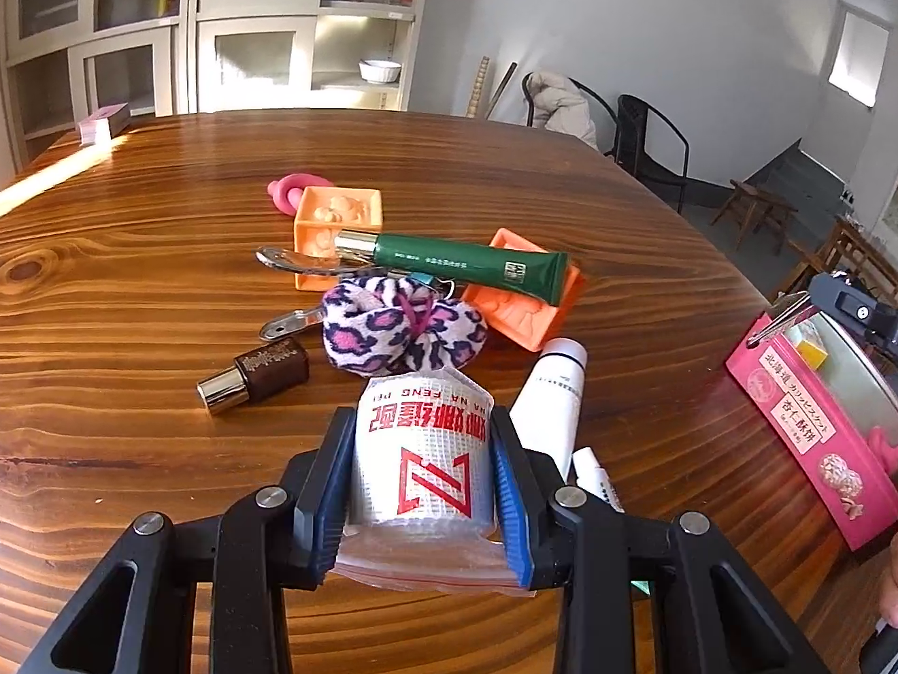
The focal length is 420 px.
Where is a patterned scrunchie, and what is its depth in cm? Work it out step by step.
Location: (381, 325)
Edges: (323, 330), (484, 319)
Size in pixels = √((484 - 323)² + (330 - 319)²) = 161 px
Real size ≈ 8.4 cm
Depth = focal length · real size / size in pixels = 420 · 8.4 / 161 = 21.9 cm
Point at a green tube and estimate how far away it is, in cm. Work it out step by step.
Location: (533, 274)
Edges: (341, 231), (564, 280)
Size in pixels = √((564 - 341)² + (280 - 231)²) = 228 px
Real size ≈ 12.3 cm
Depth = focal length · real size / size in pixels = 420 · 12.3 / 228 = 22.7 cm
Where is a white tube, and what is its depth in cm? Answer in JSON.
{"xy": [544, 412], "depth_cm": 20.2}
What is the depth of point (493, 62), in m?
1.767
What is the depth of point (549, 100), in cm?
164.9
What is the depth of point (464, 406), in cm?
9.9
